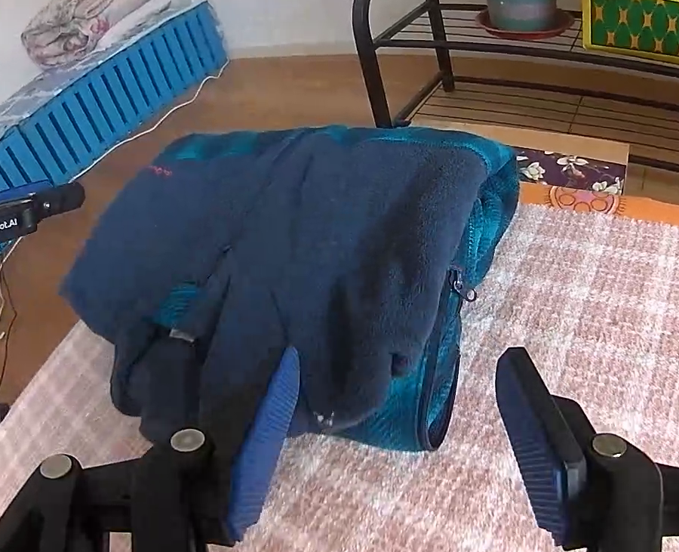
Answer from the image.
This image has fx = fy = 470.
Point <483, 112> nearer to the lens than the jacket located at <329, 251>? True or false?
False.
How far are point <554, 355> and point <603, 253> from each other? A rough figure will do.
3 inches.
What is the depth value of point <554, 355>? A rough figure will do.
9 inches.
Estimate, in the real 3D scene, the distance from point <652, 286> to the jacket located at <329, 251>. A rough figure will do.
8 inches.
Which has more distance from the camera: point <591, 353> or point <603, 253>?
Point <603, 253>.
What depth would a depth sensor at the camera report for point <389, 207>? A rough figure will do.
10 inches.
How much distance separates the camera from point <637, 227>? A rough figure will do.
10 inches.
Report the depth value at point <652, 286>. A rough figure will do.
9 inches.
